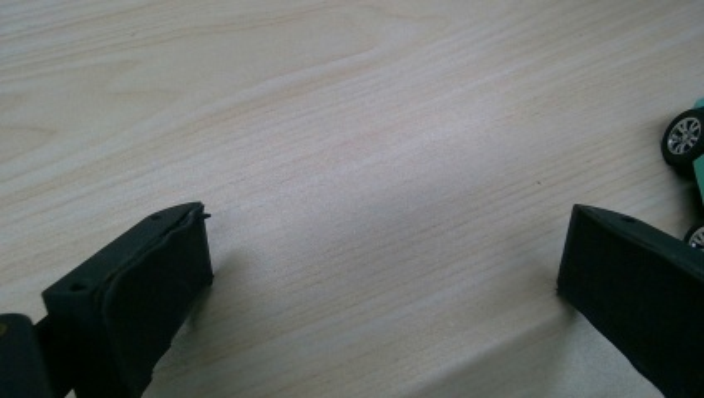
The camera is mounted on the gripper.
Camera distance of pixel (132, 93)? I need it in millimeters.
127 mm
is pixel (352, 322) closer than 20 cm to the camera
yes
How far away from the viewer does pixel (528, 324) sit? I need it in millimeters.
95 mm
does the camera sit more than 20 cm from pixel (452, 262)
no
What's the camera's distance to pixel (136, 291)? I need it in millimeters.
62 mm
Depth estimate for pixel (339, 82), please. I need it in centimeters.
12.9 cm
